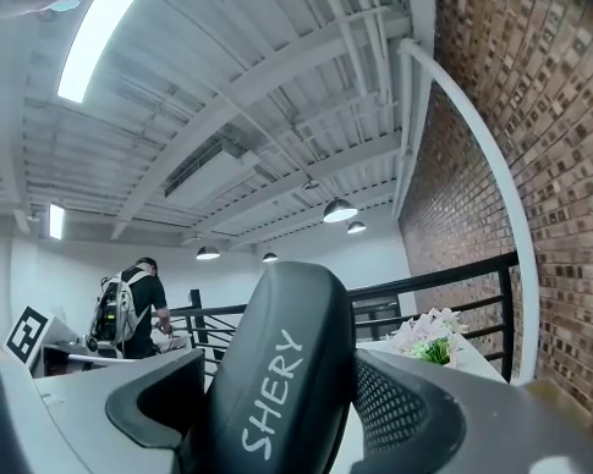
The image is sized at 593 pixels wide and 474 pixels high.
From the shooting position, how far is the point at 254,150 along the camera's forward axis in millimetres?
2182

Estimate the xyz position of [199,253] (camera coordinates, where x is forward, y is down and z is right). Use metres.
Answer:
(3.604, 0.321, -2.072)

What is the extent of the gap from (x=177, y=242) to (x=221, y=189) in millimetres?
2871

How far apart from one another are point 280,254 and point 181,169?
5.01m

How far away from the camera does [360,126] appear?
2.43 m

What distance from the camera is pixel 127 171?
75.76 inches

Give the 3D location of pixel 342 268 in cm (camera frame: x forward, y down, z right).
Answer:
(592.3, 100.2, 153.8)

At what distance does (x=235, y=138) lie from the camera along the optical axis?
6.789 ft

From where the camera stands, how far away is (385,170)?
12.449ft

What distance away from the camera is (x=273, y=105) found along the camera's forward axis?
1848mm

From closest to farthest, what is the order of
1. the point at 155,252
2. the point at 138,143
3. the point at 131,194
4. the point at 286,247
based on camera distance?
the point at 138,143, the point at 131,194, the point at 155,252, the point at 286,247

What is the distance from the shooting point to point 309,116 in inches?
76.34

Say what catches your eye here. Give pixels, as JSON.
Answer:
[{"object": "backpack", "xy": [127, 307]}]

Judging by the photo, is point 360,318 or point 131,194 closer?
point 131,194

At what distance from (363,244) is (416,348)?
5.76 m

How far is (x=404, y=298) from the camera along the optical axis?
5.11 m

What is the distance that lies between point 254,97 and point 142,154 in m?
1.63

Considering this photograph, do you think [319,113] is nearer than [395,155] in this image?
Yes
